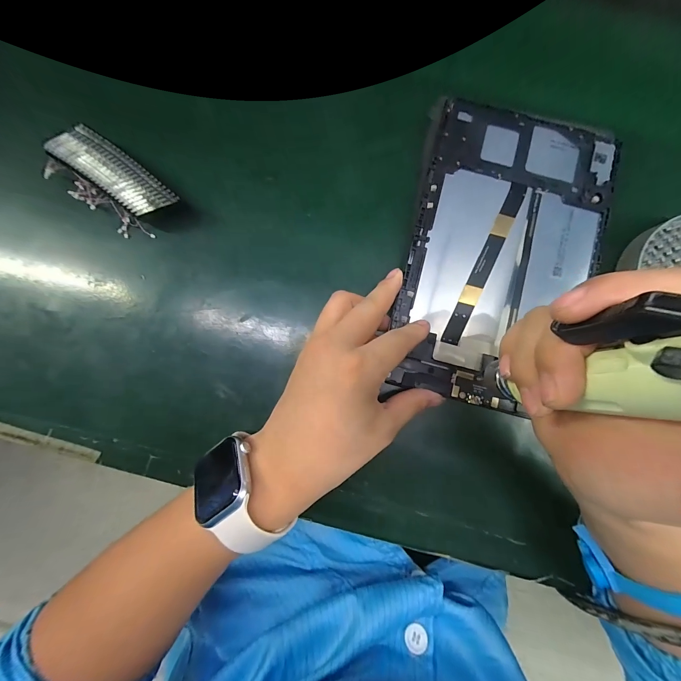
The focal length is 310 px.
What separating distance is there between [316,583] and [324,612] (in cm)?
2.5

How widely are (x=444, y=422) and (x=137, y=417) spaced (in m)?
0.250

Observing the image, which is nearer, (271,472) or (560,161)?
(271,472)

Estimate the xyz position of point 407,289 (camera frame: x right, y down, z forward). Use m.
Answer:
(0.053, -0.041, 0.241)

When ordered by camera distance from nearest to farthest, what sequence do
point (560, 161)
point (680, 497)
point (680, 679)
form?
1. point (680, 497)
2. point (680, 679)
3. point (560, 161)

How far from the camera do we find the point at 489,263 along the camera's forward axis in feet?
0.804

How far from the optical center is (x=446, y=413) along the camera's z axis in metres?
0.263

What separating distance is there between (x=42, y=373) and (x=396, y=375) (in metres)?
0.278

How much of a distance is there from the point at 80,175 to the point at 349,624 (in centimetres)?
42.2

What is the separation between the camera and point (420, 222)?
24.4cm

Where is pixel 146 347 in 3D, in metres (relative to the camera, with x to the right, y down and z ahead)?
(-0.154, 0.006, 0.244)

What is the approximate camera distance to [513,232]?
0.246 metres

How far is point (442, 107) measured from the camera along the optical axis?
25.4 cm

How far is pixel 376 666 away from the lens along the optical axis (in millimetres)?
244

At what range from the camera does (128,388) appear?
0.799ft

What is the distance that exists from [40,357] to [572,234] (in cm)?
43.9

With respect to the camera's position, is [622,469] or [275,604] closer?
[622,469]

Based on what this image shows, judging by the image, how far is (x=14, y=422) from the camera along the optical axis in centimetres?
23.4

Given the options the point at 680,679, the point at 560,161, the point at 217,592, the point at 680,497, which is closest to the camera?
the point at 680,497

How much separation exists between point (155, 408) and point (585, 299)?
27.6 centimetres

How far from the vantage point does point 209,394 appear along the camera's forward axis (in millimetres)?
242

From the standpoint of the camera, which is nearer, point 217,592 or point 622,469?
point 622,469

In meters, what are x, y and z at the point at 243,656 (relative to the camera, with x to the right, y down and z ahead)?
(-0.077, 0.251, 0.243)
